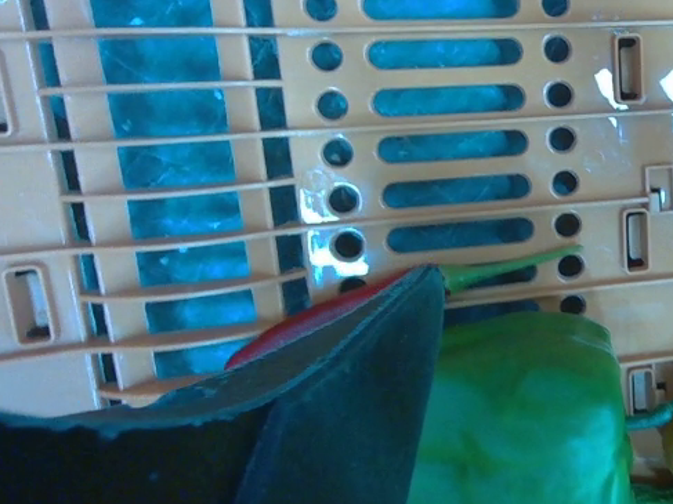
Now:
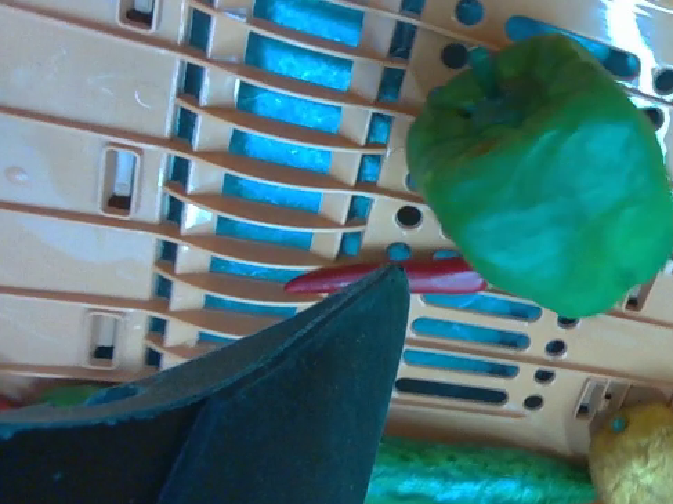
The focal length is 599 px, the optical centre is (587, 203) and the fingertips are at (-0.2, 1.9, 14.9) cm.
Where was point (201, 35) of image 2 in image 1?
[60, 119]
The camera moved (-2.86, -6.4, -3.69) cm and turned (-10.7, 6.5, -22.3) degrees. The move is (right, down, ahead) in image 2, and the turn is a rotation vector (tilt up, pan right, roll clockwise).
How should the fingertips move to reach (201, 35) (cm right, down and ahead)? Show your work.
Same point in image 1: (60, 119)
Lens distortion: small
Without the rotation = (60, 119) rotated by (10.7, -6.5, 22.3) degrees = (-14, -269)
Parallax in y = -269 - 35 = -304 px
Pixels from centre = -269 - 203 = -472 px
Depth = (focal length * move down - pixels from centre * move ahead) / parallax = (599 * (-6.4) - (-472) * (-3.69)) / (-304) = (-3833.6 - 1741.68) / (-304) = -5575.28 / (-304) = 18.3 cm
Right of the camera = (x - centre x) * depth / focal length = (201 - 587) * 18.3 / 599 = -11.8 cm
Down from the camera = (y - centre y) * depth / focal length = (35 - 203) * 18.3 / 599 = -5.1 cm
Offset = (right, down, depth) - fingertips = (-11.8, -5.1, 18.3) - (-0.2, 1.9, 14.9) = (-11.6, -7.0, 3.4) cm
Between the fingers? no
